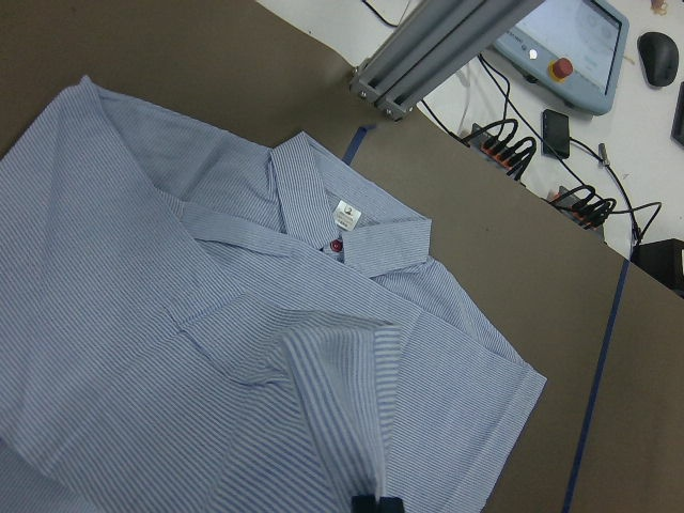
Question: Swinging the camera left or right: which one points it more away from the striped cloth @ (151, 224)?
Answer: right

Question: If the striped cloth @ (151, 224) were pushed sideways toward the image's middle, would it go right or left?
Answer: right

